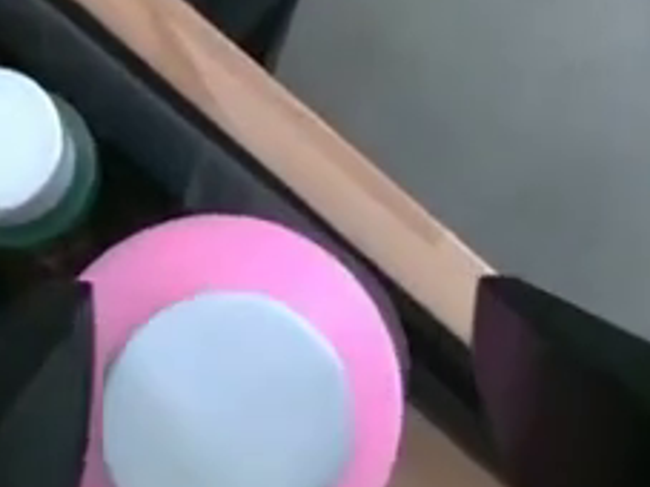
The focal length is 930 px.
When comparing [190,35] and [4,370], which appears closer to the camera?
[4,370]

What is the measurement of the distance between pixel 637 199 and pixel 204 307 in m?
1.179

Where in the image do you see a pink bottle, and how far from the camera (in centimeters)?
(230,393), 9.7 centimeters

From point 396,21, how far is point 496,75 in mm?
144

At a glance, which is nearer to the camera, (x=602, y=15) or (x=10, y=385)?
(x=10, y=385)

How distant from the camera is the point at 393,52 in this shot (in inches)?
46.54

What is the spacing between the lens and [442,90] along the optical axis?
3.890 feet

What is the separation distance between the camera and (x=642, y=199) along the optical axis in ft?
3.962

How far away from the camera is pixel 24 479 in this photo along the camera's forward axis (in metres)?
0.076

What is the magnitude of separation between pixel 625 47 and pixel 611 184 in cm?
18.5

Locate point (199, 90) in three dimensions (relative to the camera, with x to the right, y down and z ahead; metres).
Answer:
(-0.035, -0.043, 0.254)

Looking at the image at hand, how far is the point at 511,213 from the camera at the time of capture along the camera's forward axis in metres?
1.178

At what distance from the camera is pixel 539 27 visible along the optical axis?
3.994ft

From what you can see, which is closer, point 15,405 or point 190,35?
point 15,405

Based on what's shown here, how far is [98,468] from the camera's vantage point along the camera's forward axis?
0.367 ft

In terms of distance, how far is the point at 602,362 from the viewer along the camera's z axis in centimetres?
8.5

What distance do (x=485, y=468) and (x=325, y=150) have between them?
0.099m

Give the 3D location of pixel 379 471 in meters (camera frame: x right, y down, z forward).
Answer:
(0.006, 0.028, 0.122)
